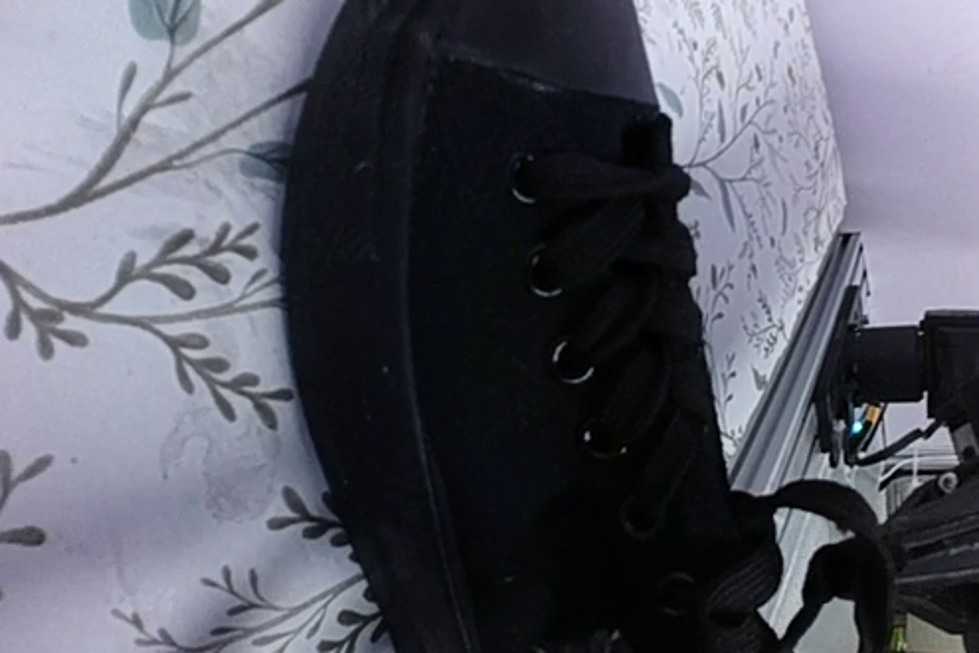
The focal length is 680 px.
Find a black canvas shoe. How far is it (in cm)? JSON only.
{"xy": [493, 260], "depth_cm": 10.9}
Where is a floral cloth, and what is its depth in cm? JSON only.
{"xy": [177, 646], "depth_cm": 8.6}
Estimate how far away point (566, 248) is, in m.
0.114
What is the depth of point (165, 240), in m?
0.091
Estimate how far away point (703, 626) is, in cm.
11.2
